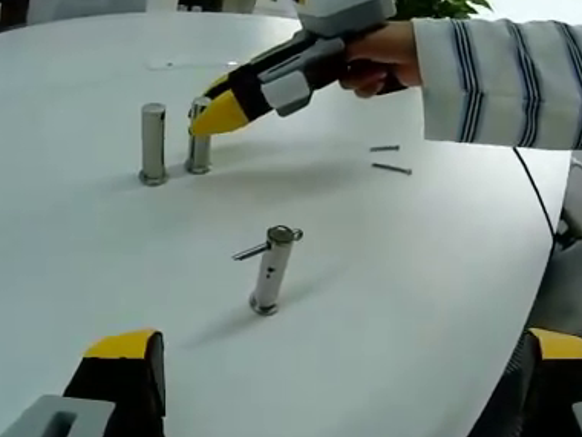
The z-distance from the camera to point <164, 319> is 17.4 cm.
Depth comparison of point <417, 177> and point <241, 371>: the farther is point <417, 177>.
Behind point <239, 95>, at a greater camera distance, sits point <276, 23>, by 77.5 cm.
